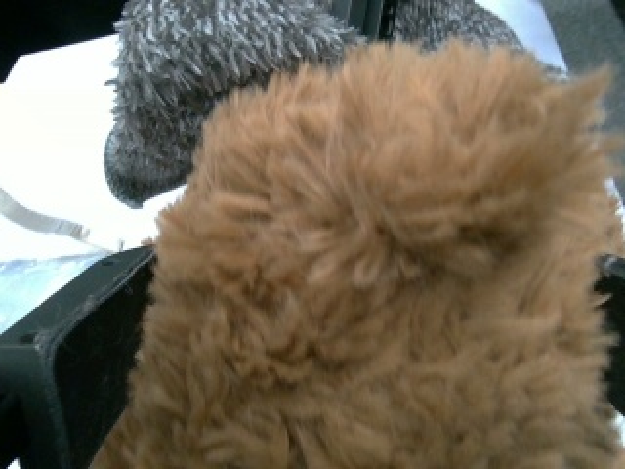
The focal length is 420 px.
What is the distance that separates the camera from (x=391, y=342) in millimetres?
65

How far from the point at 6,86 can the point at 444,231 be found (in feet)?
1.694

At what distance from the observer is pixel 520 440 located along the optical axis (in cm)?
6.3

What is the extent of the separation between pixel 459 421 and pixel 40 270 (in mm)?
312

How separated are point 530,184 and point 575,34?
1.342m

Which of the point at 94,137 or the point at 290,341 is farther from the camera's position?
the point at 94,137

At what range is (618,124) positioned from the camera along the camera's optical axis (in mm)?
951

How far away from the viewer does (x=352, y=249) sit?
66 millimetres

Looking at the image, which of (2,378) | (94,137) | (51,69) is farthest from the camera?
(51,69)

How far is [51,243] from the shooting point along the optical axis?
11.72 inches

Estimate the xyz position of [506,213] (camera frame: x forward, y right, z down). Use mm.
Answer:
(65, 30, -3)

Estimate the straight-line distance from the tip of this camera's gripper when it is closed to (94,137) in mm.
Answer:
318

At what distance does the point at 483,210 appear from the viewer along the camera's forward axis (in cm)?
6.4

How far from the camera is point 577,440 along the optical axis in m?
0.065

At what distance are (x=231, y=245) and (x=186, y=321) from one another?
0.59 inches

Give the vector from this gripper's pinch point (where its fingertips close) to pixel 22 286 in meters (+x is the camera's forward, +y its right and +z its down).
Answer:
(0.177, -0.210, 0.029)

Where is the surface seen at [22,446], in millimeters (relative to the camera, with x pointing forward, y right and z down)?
(58, -40, 29)

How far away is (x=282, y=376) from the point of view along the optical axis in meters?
0.066

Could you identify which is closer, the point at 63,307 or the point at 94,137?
the point at 63,307

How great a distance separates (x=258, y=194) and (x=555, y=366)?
0.055 meters

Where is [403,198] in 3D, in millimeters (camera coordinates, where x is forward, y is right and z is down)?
(65, 14, -6)

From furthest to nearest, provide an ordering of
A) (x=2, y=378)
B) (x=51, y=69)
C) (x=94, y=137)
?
(x=51, y=69), (x=94, y=137), (x=2, y=378)

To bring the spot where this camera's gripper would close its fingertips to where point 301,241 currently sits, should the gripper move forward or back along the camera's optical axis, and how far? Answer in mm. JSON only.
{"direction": "back", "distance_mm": 44}

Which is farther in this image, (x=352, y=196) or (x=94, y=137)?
(x=94, y=137)

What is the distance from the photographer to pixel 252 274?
0.226 ft

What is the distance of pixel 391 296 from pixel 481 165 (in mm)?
25

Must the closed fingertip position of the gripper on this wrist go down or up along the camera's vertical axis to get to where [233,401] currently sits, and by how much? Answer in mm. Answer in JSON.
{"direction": "down", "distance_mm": 20}
